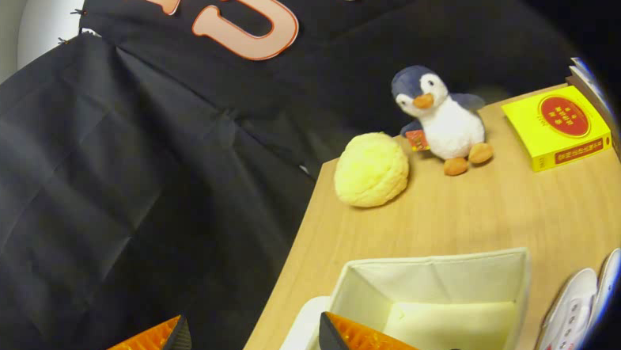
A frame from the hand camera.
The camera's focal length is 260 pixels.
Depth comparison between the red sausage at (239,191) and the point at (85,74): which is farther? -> no red sausage in this image
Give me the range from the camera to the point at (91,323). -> about 47.3 cm
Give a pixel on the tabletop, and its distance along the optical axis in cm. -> (447,211), 40.9 cm
